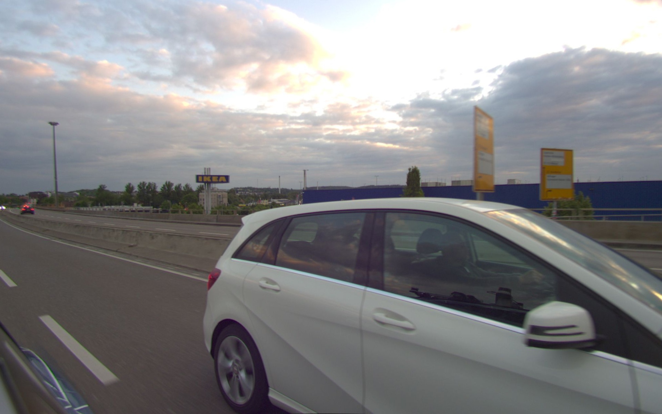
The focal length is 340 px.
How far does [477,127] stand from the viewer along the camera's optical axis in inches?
612

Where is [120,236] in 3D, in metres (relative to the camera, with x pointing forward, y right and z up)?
(14.28, -8.52, -1.25)

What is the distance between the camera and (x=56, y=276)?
7897 mm

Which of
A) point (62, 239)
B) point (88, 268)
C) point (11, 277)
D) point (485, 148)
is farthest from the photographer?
point (62, 239)

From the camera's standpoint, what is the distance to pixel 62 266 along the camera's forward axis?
9238 millimetres

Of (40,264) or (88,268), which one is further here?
(40,264)

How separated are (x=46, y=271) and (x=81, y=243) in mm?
8330

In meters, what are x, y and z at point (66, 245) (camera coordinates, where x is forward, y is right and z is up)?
(15.25, -11.53, -1.71)

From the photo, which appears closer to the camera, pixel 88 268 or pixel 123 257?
pixel 88 268

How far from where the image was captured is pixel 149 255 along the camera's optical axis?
1078 centimetres

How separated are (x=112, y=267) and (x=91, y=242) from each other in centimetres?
820

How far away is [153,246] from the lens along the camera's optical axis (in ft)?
39.3

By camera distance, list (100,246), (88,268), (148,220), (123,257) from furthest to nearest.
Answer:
(148,220) → (100,246) → (123,257) → (88,268)

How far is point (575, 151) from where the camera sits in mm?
23661

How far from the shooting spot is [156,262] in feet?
33.0

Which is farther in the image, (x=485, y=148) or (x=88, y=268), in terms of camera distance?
(x=485, y=148)

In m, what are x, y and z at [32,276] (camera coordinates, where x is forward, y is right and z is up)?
(7.91, -6.76, -1.58)

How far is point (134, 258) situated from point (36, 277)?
3.23 metres

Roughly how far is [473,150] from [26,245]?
66.6 ft

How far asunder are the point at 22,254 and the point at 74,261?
12.5 ft

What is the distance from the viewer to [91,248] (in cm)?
1400

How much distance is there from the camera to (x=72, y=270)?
855cm

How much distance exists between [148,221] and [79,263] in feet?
90.4
